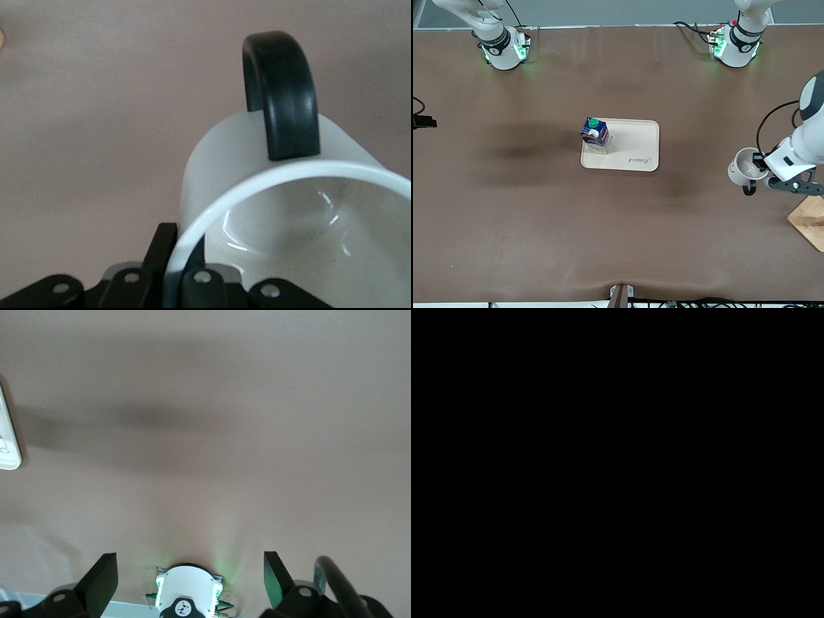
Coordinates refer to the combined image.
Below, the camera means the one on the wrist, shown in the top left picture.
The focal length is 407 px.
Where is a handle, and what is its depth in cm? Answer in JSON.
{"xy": [282, 94], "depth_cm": 11.8}
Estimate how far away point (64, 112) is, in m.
0.438
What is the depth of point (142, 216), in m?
0.462
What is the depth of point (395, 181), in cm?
11.5
